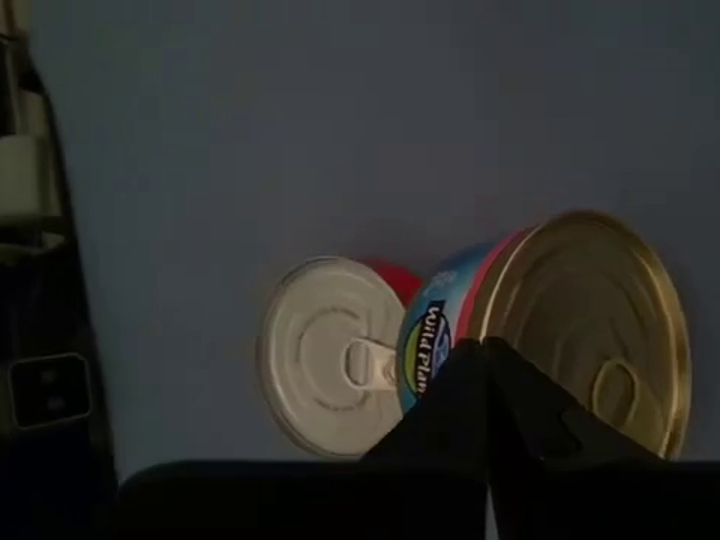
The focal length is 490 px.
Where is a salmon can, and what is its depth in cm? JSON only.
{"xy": [561, 287], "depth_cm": 12.3}
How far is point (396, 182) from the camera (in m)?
0.221
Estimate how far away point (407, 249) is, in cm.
21.9
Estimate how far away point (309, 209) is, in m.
0.245
